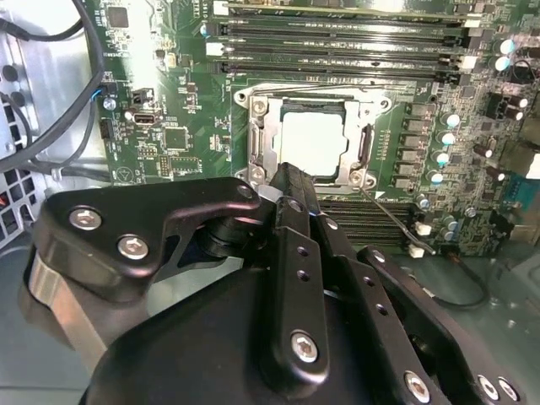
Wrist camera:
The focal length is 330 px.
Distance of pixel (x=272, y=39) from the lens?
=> 20.4 cm
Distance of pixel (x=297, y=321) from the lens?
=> 6.8 cm
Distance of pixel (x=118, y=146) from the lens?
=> 23.8 cm
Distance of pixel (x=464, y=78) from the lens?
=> 19.8 cm
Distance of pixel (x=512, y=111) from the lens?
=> 21.5 cm
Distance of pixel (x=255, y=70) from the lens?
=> 21.3 cm
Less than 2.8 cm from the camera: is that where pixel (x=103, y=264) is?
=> no
